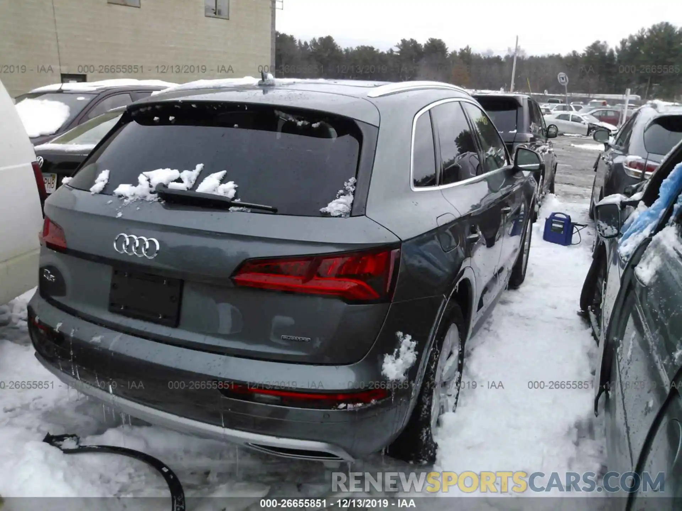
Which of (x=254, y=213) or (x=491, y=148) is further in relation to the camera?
(x=491, y=148)

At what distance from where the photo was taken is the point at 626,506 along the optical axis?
69.6 inches

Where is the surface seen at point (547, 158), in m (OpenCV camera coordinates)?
(3.55, -1.67, 9.31)

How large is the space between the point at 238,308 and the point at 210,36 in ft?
78.0

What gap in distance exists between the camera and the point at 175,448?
286 cm

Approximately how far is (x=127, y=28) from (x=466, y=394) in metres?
21.1

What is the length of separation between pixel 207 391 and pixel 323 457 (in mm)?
542

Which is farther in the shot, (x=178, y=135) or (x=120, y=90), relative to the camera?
(x=120, y=90)

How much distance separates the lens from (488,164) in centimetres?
381

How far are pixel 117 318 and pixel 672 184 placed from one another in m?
2.51

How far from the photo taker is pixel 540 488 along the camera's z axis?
272cm

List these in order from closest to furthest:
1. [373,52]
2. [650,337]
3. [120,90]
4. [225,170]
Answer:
1. [650,337]
2. [225,170]
3. [120,90]
4. [373,52]

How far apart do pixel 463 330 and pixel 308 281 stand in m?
1.39

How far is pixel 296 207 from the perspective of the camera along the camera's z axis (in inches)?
83.5

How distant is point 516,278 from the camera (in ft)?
18.1

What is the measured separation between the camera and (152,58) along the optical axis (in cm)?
2144

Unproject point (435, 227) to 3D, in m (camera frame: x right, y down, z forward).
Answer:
(0.43, -0.12, 2.46)

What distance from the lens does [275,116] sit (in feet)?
7.74

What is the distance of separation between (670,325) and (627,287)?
885 millimetres

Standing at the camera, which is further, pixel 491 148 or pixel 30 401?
pixel 491 148

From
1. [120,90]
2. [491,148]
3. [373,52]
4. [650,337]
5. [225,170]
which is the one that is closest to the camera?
[650,337]

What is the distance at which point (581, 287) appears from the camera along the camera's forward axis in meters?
5.75

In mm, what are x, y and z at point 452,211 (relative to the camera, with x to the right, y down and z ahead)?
(562, -221, 2742)
